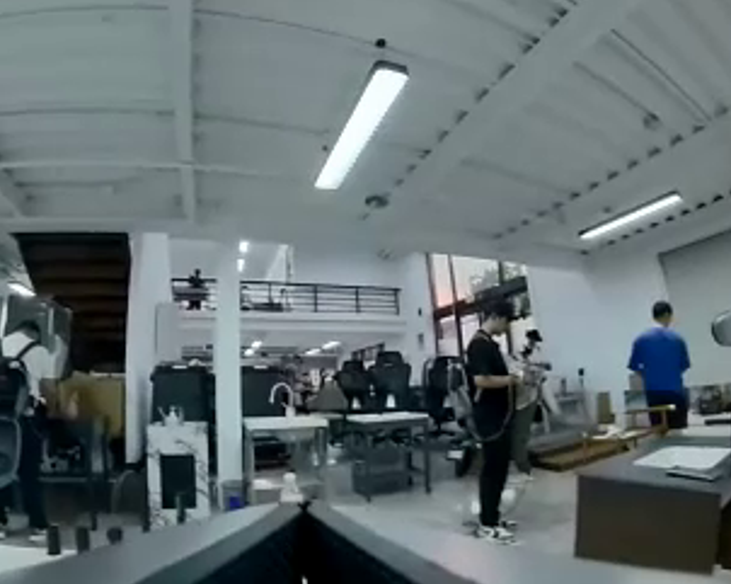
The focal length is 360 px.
Input: How far off is pixel (436,165) from whoever took this picture in m? Answer in a sentence.
Output: The distance from the camera to pixel (436,165) is 2.8 m.
Input: Camera-to-pixel (422,100) range in m? Answer in a sentence.
Output: Relative to the camera, pixel (422,100) sits at a depth of 2.3 m.
Input: What is the true 3D distance from pixel (156,437) to pixel (296,76) in m? Answer in a sentence.
Output: Pixel (156,437) and pixel (296,76) are 2.6 m apart.
Input: How far does pixel (456,519) sit from pixel (422,100) in m? Answer in a sentence.
Output: Measured in 3D, the distance from pixel (422,100) to pixel (456,519) is 3.0 m.
Input: Need to know the nearer one: pixel (223,323) or pixel (507,413). Answer in a sentence.
Output: Of pixel (223,323) and pixel (507,413), the lower depth value goes to pixel (507,413).
Input: Work out how far pixel (156,437) is from the camera's viewpoint. Measure in m. Answer in a sentence.
Output: The z-distance from the camera to pixel (156,437) is 2.2 m.
Input: Nearer to camera: pixel (456,519), or pixel (296,76)? Answer in a sentence.
Output: Between pixel (456,519) and pixel (296,76), the one closer to the camera is pixel (296,76).
Input: Based on this photo, what's the distance between pixel (507,413) and pixel (223,323) in m? Answer in a sentence.
Output: The distance from pixel (507,413) to pixel (223,323) is 2.3 m.
